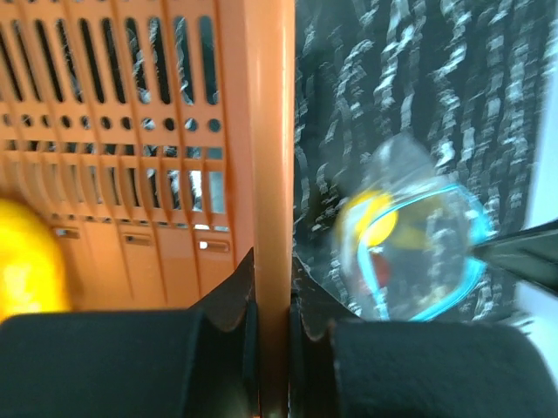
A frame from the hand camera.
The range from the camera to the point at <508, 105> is 58.8 centimetres.
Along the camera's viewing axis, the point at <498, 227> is 64.8 centimetres out.
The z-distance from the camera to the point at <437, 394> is 3.0 centimetres.
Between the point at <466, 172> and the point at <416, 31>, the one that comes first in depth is the point at <416, 31>.
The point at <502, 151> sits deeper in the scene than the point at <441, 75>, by 9.5 centimetres.
